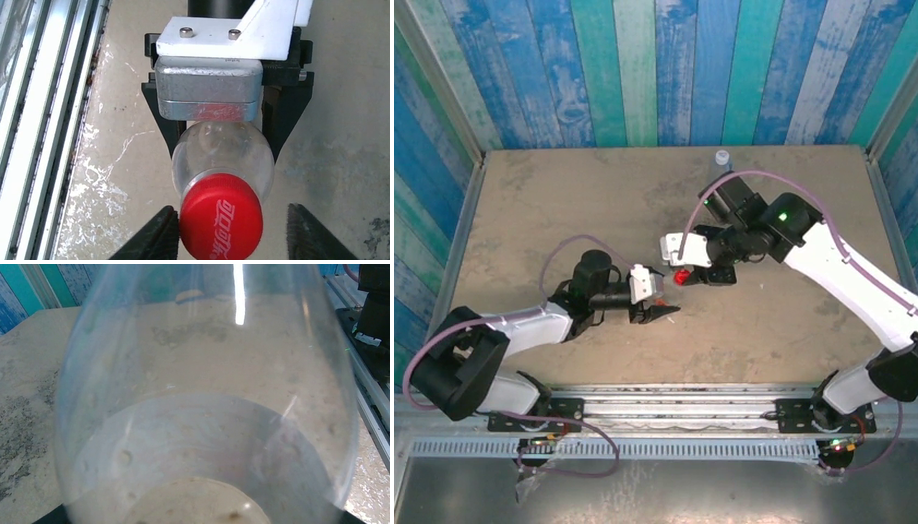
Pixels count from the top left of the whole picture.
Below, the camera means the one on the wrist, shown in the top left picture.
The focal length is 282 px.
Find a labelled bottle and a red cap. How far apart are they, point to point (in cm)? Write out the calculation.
Labelled bottle: at (215, 168), depth ≈ 10.7 cm
Red cap: at (221, 229), depth ≈ 9.3 cm
Offset in the image plane ≈ 1.8 cm
Depth offset = 10.7 - 9.3 = 1.4 cm
Distance = √(offset in the image plane² + depth offset²) = √(1.8² + 1.4²) = 2.3 cm
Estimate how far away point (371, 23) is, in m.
0.405
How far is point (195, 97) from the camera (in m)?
0.108
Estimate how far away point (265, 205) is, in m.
0.347
